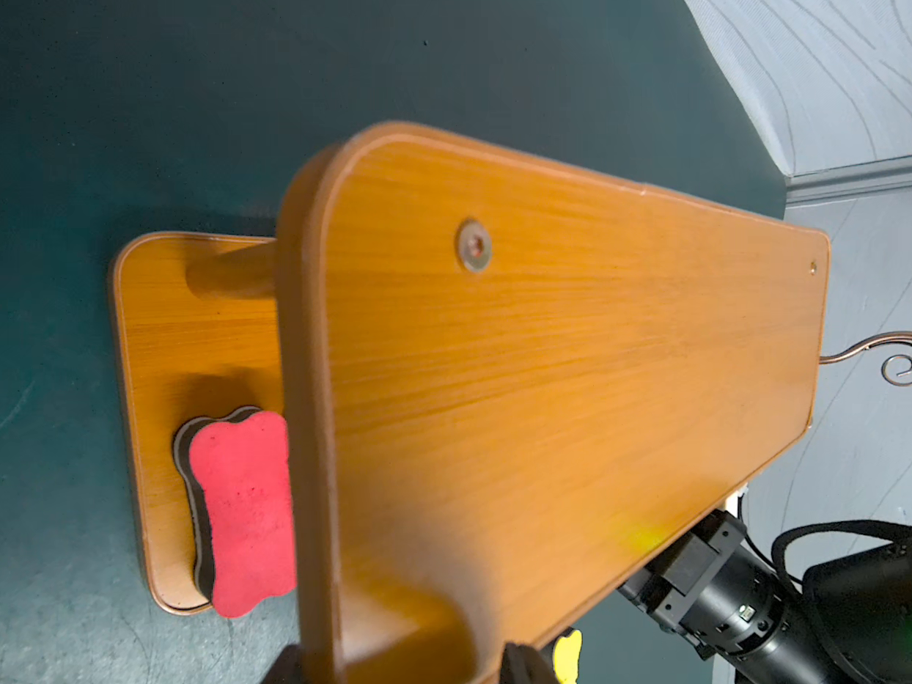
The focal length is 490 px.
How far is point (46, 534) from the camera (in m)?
0.17
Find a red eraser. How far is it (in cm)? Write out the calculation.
Location: (240, 475)
Endpoints: (234, 421), (251, 609)
Size in pixels = √((251 - 234)² + (609 - 421)²) = 189 px
True size ≈ 6.8 cm
Depth = focal length · true size / size in pixels = 490 · 6.8 / 189 = 17.6 cm
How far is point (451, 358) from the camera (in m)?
0.08
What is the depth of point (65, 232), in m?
0.16
